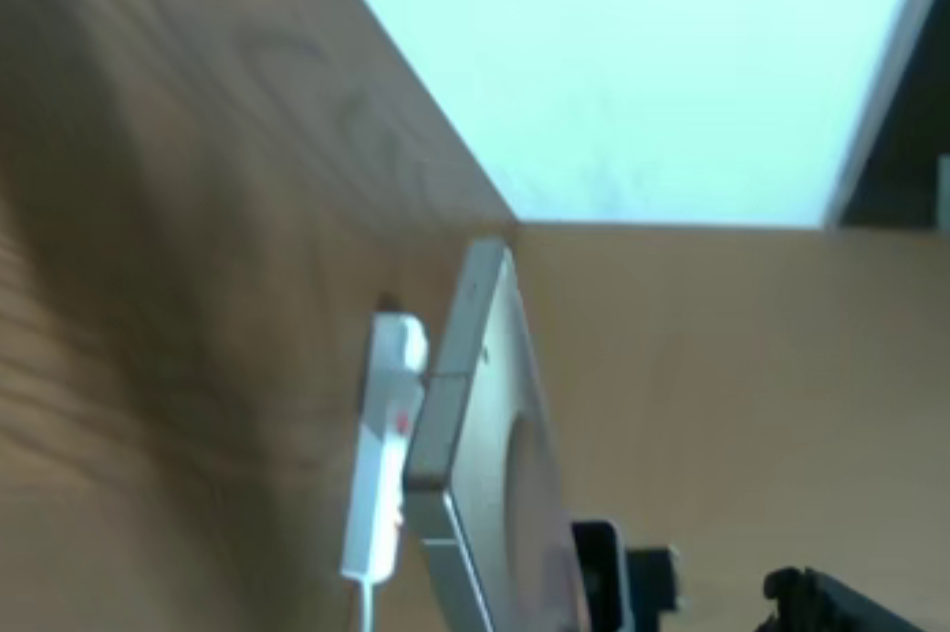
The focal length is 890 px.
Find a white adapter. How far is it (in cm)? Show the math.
Pixel: (395, 340)
Endpoints: (368, 584), (403, 315)
Apparent size = sqrt((403 - 368)^2 + (584 - 315)^2) = 271 px
Real size: about 20.9 cm
Distance = focal length * real size / apparent size = 890 * 20.9 / 271 = 68.6 cm
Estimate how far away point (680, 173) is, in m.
0.929
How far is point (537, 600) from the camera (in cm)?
19.7
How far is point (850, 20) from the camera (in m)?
0.599
